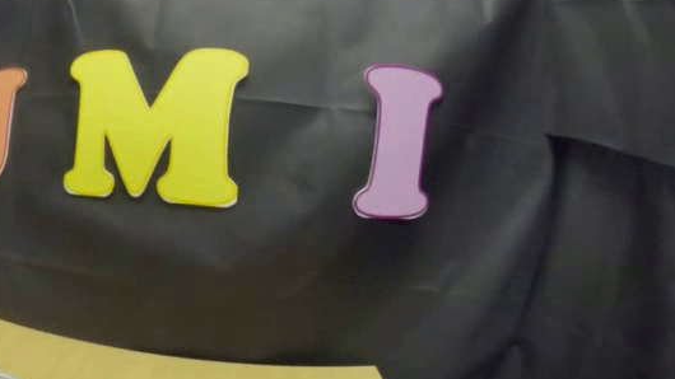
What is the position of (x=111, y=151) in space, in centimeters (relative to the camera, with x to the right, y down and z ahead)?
(-41.9, -9.5, 70.9)

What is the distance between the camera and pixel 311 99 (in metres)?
0.766

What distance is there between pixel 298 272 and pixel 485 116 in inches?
21.57

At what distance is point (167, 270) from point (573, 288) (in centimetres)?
92.0

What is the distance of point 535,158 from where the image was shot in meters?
0.905

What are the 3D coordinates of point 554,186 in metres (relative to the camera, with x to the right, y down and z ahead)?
(0.543, -0.030, 0.946)

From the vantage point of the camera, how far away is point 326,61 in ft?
2.509

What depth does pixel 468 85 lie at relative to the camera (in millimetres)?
825

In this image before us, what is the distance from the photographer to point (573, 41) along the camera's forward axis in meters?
0.872

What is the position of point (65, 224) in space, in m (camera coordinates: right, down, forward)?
(-0.535, 0.062, 0.704)

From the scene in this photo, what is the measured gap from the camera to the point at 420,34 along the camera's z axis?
31.27 inches

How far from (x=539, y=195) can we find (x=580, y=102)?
0.930 ft

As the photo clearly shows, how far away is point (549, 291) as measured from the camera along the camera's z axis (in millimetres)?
925

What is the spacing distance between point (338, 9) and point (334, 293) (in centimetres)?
63.7

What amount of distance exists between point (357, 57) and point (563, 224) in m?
0.650

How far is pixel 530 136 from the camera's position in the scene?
89.8 cm

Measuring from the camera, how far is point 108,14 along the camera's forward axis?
2.233 feet

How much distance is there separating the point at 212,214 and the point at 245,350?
336 mm
